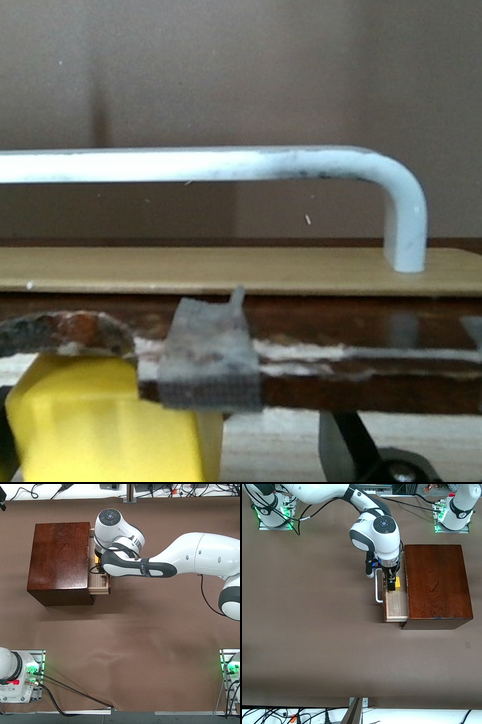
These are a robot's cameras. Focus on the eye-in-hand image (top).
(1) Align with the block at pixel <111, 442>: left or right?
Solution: I'd say left.
